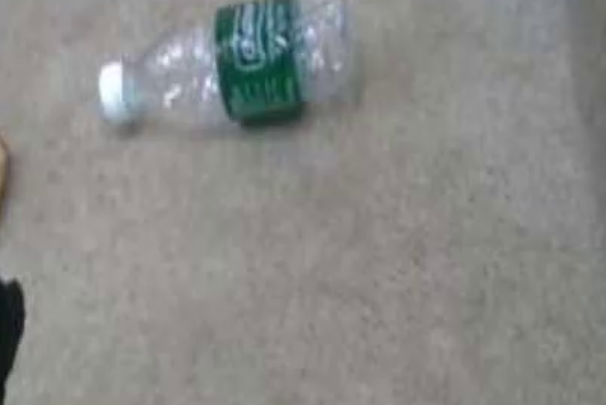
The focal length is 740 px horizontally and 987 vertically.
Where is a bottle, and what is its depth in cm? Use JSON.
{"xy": [273, 55], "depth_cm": 49.3}
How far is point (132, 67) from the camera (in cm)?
53.9
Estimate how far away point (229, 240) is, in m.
0.482
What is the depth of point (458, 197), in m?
0.466
